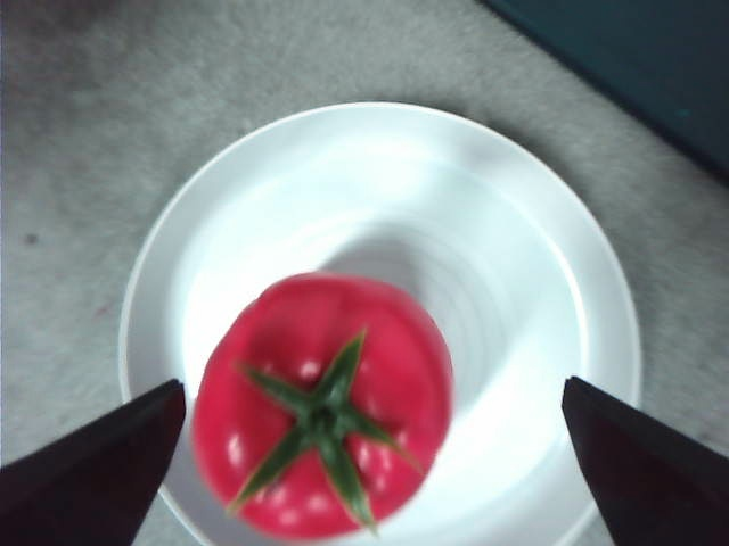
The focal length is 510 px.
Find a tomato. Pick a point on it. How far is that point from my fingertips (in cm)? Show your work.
Where the fingertips would meet: at (377, 394), depth ≈ 12.3 cm
Tomato: at (322, 415), depth ≈ 12.4 cm
Forward = object depth - fingertip depth = 12.4 - 12.3 = 0.1 cm
Right of the fingertips ≈ -1.3 cm
Down from the fingertips ≈ 0.5 cm
Straight-line distance = sqrt(forward^2 + right^2 + down^2) = sqrt(0.1^2 + (-1.3)^2 + 0.5^2) = 1.4 cm
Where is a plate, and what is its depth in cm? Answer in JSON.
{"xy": [408, 196], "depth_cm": 19.4}
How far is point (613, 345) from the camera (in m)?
0.18
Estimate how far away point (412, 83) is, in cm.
19.5
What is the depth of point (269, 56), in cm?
20.0
